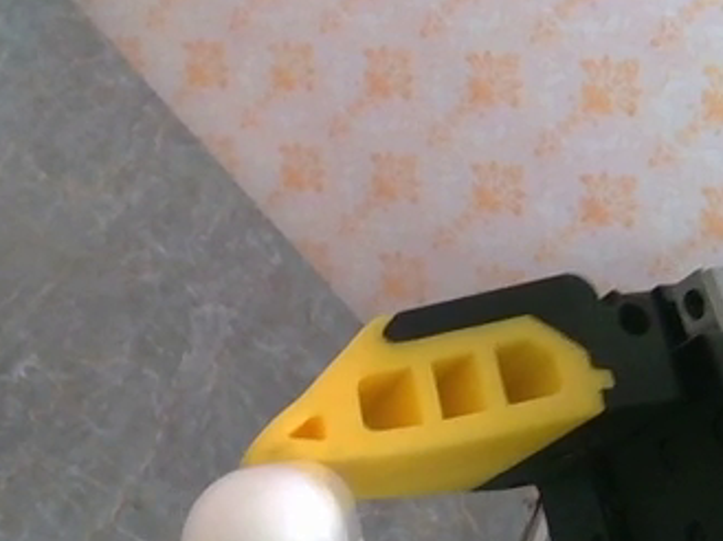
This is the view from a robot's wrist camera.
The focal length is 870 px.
Query: Which is nearer in depth, the surface at column 346, row 194 or the surface at column 91, row 341?
Result: surface at column 91, row 341
Query: Let me know the depth of the surface at column 337, row 427. Give it in millimeters. A rough figure will do. Digits only.
Result: 145
Query: I want the one farther from the camera, the surface at column 583, row 456 or the surface at column 207, row 157.
Result: surface at column 207, row 157
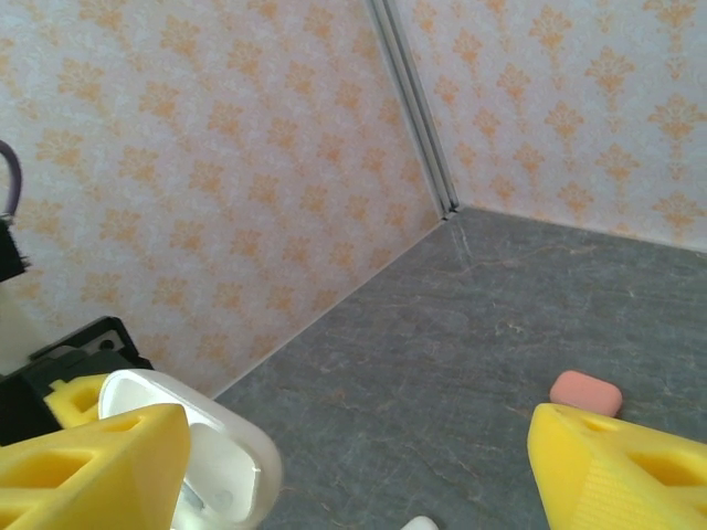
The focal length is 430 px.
Query: Which is nearer in depth, the surface at column 569, row 465 or the surface at column 339, row 129?
Result: surface at column 569, row 465
Query: Let me know the depth of the surface at column 173, row 336. Give it in millimeters. A rough figure will do. Digits only.
Result: 700
Query: I want the one farther from the camera, the surface at column 283, row 184 or the surface at column 276, row 419.
Result: surface at column 283, row 184
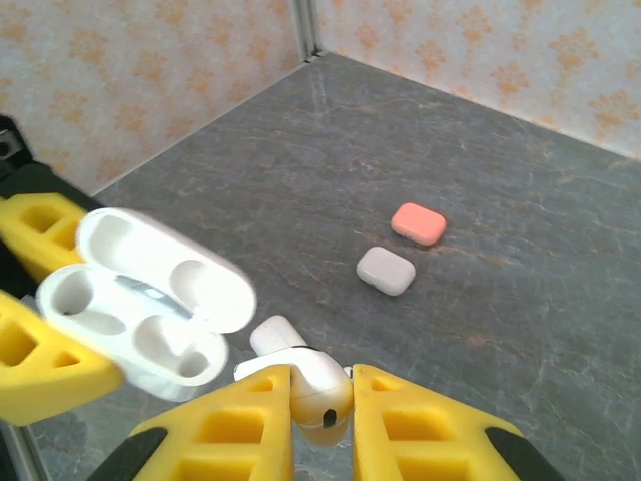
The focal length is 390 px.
Query: Which is nearer in depth, the surface at column 395, row 66 or the surface at column 175, row 193?
Result: surface at column 175, row 193
Query: Let me know the depth of the surface at column 611, row 195. Give it in millimeters. A rough figure will do. Digits only.
Result: 466
Query: I want the one farther from the camera, the surface at column 317, row 59 or the surface at column 534, row 246.
Result: surface at column 317, row 59
